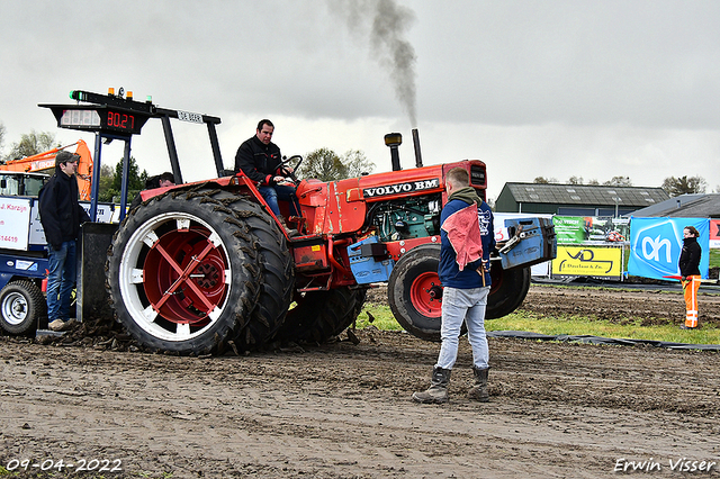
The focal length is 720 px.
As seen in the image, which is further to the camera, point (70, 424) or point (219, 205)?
point (219, 205)

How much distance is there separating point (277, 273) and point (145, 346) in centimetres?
163

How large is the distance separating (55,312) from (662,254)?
628 inches

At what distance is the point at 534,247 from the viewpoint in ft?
20.7

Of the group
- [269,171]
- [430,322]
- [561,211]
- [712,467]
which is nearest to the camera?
[712,467]

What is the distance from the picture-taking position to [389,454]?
12.7ft

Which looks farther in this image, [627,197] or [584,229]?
[627,197]

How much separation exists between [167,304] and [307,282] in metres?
1.46

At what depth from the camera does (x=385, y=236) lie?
7.12 meters

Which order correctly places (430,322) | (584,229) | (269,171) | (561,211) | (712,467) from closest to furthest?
(712,467), (430,322), (269,171), (584,229), (561,211)

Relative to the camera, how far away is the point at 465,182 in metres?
5.36

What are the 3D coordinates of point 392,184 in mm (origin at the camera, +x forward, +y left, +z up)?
(7047, -312, 531)

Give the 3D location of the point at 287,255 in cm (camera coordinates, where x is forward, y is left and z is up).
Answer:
(677, 68, -15)

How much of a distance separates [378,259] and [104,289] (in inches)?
121

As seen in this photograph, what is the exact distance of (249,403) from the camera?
4984 mm

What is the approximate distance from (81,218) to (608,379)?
18.8 feet

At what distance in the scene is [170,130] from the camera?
8117 millimetres

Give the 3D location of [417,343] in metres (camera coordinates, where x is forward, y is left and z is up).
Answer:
(8.70, -0.70, -1.25)

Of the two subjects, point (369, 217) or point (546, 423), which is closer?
point (546, 423)

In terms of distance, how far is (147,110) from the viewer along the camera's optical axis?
8.07 metres

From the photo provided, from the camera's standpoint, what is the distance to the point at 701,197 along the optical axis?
147ft

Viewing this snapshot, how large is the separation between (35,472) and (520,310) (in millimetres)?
10259

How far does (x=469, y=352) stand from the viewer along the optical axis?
7785 millimetres
